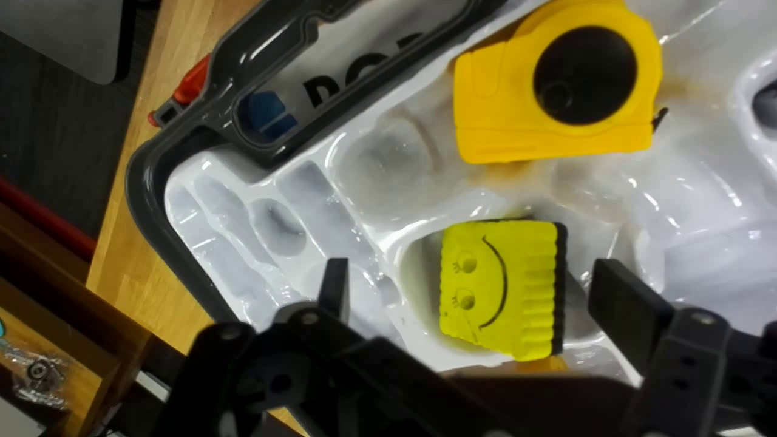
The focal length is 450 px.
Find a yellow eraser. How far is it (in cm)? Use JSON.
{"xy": [501, 287], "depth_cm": 16.0}
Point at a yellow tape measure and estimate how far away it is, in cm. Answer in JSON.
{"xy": [559, 85], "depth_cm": 13.5}
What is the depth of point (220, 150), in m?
0.19
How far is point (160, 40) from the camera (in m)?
0.34
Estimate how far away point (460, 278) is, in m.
0.18
